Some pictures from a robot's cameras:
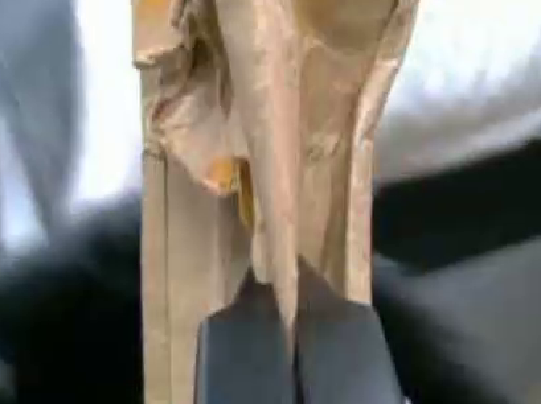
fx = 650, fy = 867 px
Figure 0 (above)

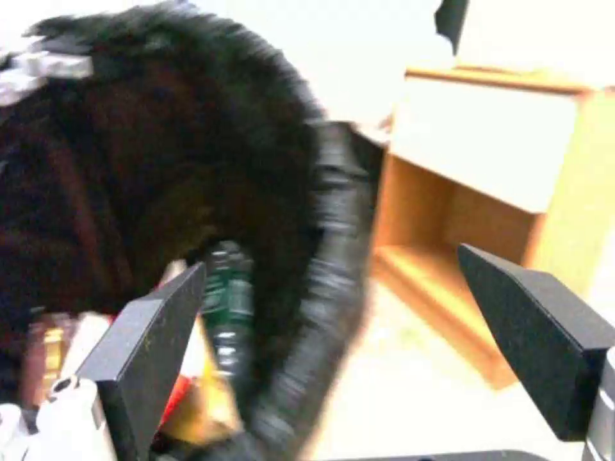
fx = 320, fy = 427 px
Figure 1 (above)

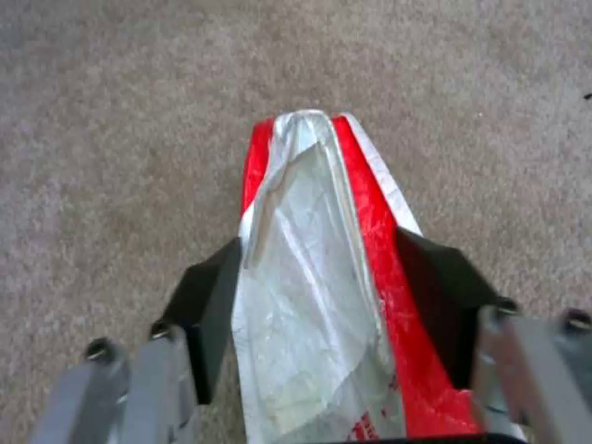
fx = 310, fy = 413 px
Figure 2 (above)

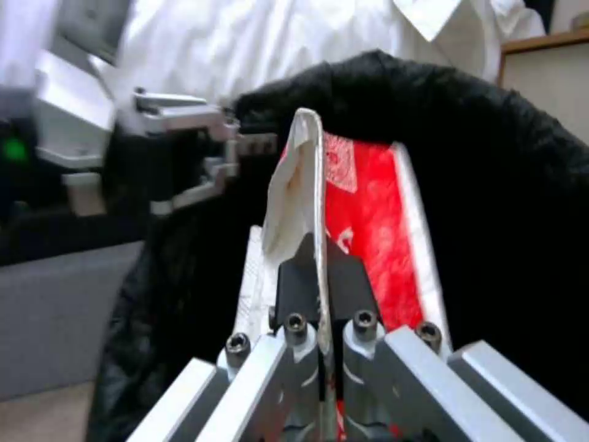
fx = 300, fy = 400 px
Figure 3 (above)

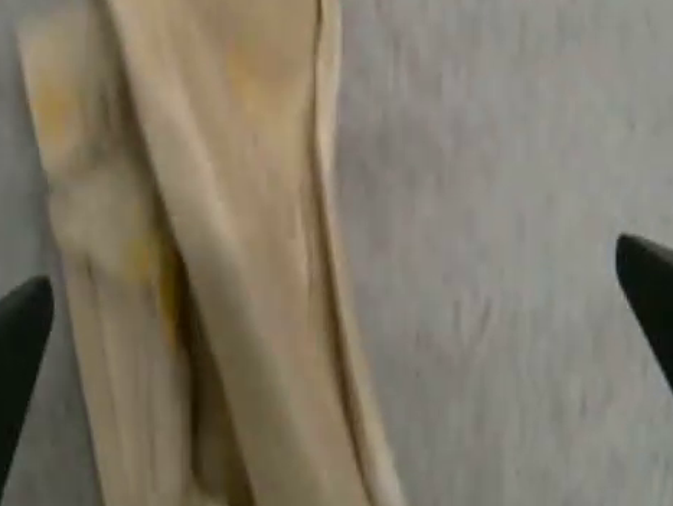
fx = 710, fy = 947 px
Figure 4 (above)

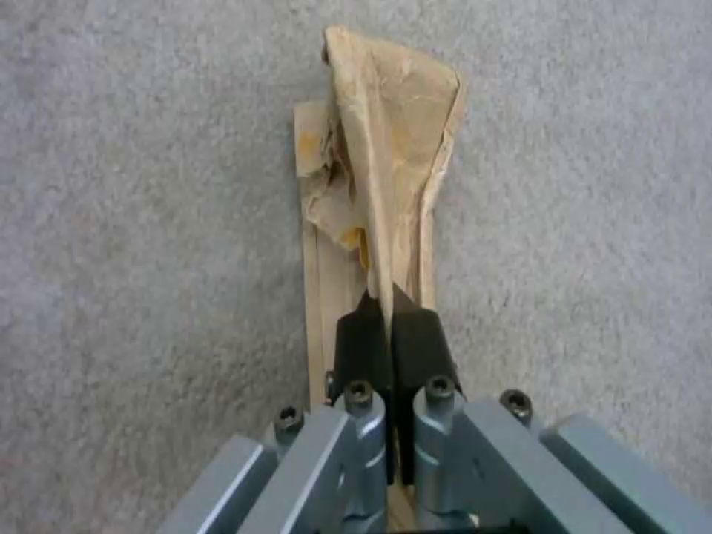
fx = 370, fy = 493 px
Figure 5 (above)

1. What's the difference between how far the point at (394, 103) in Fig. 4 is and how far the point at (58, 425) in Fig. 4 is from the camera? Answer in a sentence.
Measured from the camera, the point at (394, 103) in Fig. 4 sits behind the point at (58, 425) in Fig. 4 by 5.0 cm.
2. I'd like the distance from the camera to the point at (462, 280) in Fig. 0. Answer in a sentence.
The range from the camera to the point at (462, 280) in Fig. 0 is 87.2 cm.
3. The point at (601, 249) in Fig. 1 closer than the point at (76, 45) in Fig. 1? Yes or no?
no
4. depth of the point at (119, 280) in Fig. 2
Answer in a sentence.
The range from the camera to the point at (119, 280) in Fig. 2 is 14.2 cm.
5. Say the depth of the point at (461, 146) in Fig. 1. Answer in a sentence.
Measured from the camera, the point at (461, 146) in Fig. 1 is 64.2 cm away.
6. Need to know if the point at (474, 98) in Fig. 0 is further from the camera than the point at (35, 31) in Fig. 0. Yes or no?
yes
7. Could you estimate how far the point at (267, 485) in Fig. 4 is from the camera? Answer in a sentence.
The z-distance from the camera to the point at (267, 485) in Fig. 4 is 13.0 cm.
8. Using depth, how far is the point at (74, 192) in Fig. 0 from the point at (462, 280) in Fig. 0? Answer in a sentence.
The distance separating the point at (74, 192) in Fig. 0 and the point at (462, 280) in Fig. 0 is roughly 53.6 cm.
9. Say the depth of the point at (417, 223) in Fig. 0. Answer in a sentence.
In camera coordinates, the point at (417, 223) in Fig. 0 has a depth of 83.0 cm.
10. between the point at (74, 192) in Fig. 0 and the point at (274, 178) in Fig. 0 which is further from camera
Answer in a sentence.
As for the point at (74, 192) in Fig. 0 and the point at (274, 178) in Fig. 0, the farther away is the point at (74, 192) in Fig. 0.
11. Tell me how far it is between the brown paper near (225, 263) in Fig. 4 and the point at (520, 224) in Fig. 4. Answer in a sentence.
A straight line from the brown paper near (225, 263) in Fig. 4 to the point at (520, 224) in Fig. 4 would be 12.4 cm long.
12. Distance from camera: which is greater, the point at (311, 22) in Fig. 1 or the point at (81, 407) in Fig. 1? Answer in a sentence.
Of the point at (311, 22) in Fig. 1 and the point at (81, 407) in Fig. 1, the camera is farther from the point at (311, 22) in Fig. 1.
